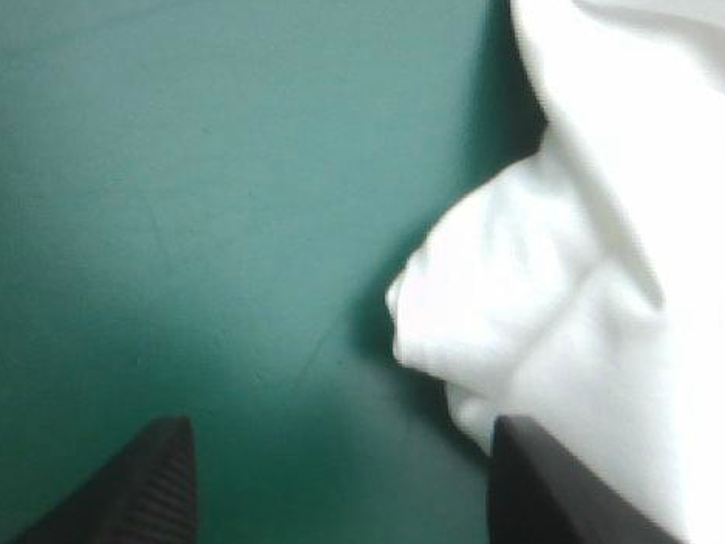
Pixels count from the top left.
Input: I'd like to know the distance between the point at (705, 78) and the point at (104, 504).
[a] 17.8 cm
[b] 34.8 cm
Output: a
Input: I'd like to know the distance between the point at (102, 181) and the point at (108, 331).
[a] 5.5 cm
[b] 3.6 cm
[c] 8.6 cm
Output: b
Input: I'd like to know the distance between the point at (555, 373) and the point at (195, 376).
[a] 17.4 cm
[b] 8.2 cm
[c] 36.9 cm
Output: b
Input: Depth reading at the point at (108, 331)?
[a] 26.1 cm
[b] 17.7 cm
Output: b
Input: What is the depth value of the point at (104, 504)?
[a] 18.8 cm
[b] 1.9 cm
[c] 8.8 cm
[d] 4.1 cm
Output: c
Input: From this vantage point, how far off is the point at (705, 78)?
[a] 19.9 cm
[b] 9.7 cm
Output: a
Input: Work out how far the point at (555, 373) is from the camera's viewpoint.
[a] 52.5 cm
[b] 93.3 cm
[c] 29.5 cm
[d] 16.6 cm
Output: d
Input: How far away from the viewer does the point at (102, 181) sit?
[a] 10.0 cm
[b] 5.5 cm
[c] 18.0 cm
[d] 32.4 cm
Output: c
